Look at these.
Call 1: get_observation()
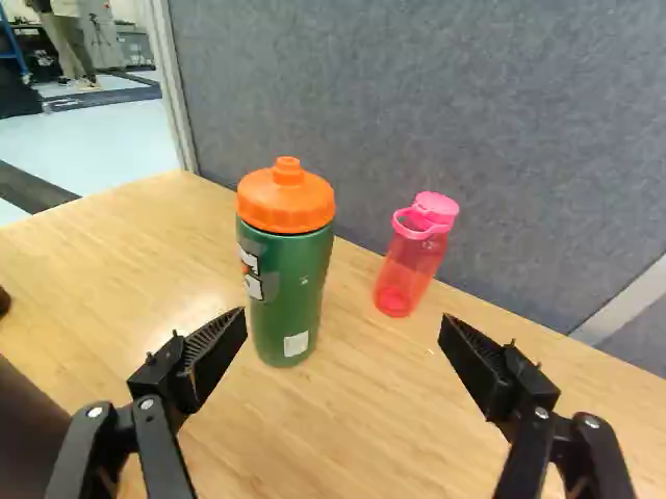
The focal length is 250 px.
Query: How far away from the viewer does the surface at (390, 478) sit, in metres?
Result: 0.223
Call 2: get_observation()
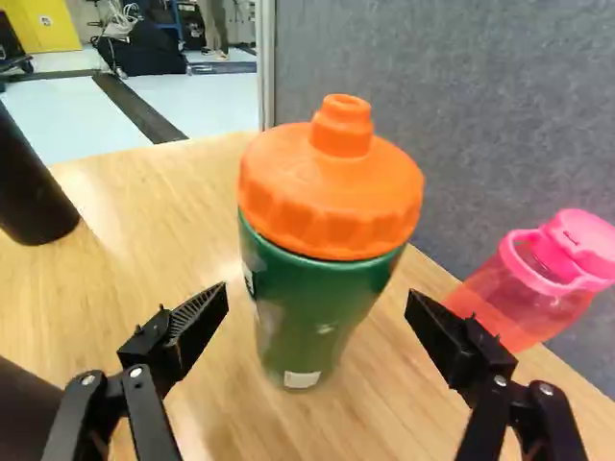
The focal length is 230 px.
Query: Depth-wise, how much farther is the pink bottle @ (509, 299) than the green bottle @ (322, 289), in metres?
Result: 0.070
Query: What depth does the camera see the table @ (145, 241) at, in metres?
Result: 0.299
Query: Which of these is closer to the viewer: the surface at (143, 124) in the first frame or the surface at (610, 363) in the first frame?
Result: surface at (610, 363) in the first frame
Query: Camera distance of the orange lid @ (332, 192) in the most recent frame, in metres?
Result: 0.067
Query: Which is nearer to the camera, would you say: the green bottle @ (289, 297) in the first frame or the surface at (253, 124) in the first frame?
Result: green bottle @ (289, 297) in the first frame
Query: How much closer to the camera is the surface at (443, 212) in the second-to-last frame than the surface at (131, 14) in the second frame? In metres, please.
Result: 2.489
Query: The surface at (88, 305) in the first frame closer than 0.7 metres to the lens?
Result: Yes.
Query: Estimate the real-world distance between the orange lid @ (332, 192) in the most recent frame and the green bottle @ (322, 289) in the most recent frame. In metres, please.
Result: 0.036
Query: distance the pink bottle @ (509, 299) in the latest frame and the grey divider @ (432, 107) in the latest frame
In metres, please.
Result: 0.248
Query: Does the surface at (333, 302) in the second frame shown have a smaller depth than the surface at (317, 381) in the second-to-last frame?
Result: Yes.
